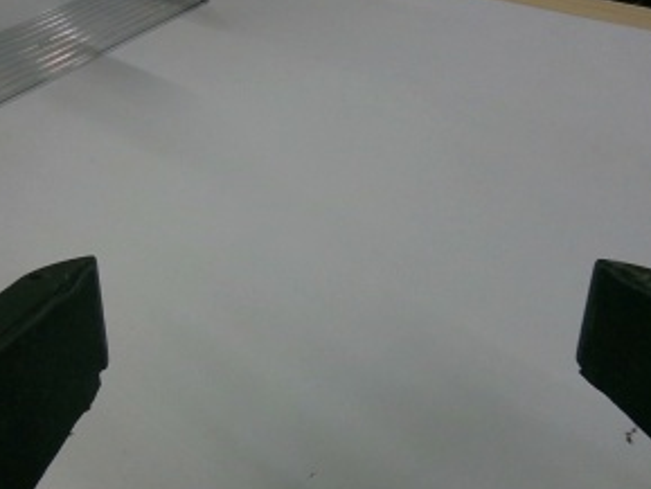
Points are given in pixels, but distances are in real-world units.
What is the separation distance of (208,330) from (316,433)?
0.190 feet

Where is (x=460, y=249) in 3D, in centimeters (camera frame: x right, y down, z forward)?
(5.8, 0.2, 21.7)

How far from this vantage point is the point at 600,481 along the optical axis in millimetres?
156

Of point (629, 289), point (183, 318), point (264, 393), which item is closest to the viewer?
point (629, 289)

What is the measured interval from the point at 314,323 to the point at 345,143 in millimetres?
113

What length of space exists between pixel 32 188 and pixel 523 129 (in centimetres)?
26.2

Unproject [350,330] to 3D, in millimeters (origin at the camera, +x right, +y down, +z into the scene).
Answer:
(9, 33, 190)

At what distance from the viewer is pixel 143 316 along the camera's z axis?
19.4 cm

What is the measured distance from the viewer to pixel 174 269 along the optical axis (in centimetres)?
20.9

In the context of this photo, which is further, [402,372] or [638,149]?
[638,149]

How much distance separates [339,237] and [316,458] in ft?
0.314

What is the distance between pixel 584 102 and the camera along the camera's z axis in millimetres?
287

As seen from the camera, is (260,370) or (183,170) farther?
(183,170)

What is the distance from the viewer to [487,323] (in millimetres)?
192

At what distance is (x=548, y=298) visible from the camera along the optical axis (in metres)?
0.200

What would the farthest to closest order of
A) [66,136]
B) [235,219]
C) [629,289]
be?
[66,136] > [235,219] > [629,289]

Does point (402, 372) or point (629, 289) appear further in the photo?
point (402, 372)

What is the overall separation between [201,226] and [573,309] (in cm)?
16.1

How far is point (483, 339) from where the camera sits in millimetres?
188

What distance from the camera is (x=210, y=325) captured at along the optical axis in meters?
0.191

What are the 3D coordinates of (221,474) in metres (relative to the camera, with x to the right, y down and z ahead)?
(-0.033, 0.074, 0.155)

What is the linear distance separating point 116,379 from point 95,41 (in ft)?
0.898

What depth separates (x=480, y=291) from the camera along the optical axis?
20.2 centimetres
